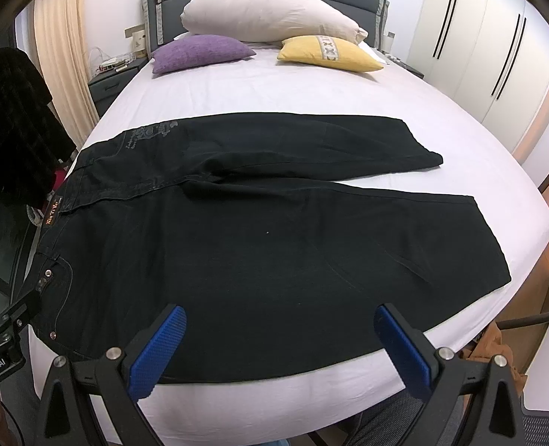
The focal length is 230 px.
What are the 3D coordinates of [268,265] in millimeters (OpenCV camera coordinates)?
(-6, 42, 225)

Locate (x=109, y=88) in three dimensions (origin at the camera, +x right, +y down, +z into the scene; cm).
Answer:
(-121.3, -101.1, 111.7)

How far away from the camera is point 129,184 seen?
27.9cm

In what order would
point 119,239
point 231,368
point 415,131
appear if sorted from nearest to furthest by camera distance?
point 231,368 → point 119,239 → point 415,131

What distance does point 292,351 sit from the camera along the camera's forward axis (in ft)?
0.582

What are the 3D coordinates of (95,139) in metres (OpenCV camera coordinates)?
(-0.427, -0.205, 0.390)

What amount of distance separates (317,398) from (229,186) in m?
0.250

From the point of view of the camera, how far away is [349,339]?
185 millimetres

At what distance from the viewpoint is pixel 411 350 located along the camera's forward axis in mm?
66

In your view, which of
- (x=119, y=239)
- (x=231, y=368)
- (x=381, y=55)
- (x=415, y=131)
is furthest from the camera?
(x=381, y=55)

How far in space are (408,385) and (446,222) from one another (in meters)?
0.308

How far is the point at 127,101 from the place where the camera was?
1.693 feet

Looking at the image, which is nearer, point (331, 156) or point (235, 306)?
point (235, 306)

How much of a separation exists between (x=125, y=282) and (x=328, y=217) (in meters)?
0.243

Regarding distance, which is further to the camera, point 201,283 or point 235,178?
point 235,178

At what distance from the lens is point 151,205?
0.259 m

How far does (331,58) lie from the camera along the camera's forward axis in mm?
670

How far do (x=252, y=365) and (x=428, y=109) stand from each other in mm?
892

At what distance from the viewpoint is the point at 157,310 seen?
0.612 feet

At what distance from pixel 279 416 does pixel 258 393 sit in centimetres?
3.0

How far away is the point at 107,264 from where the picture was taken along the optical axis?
0.206 metres

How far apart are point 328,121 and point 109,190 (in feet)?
1.349

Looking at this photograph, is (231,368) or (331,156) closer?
(231,368)
